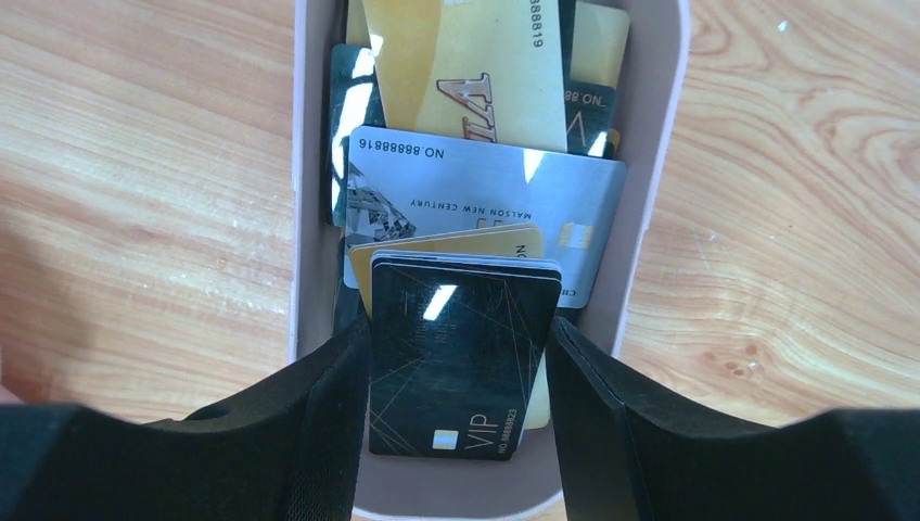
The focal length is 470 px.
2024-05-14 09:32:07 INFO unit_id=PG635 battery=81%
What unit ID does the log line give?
The unit ID is PG635.
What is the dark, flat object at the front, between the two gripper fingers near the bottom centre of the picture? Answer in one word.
Card
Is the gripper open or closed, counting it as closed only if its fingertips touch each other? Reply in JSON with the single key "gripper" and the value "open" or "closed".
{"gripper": "open"}
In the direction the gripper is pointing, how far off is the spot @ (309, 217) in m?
0.016 metres
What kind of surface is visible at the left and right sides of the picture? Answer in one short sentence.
It is a light brown surface with a wood grain pattern.
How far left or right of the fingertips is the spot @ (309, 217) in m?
0.046 metres left
